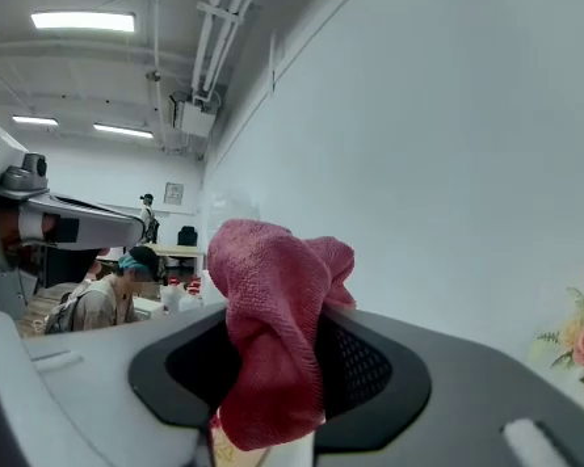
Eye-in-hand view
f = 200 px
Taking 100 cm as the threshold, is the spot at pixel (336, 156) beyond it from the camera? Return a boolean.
False
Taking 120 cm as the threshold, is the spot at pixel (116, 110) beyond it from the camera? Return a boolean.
True
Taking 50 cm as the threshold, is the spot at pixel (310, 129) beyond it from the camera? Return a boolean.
True
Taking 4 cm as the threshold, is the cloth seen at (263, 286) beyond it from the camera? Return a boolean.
True
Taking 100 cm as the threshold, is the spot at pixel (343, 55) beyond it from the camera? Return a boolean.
False
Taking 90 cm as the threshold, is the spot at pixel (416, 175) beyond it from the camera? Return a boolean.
False
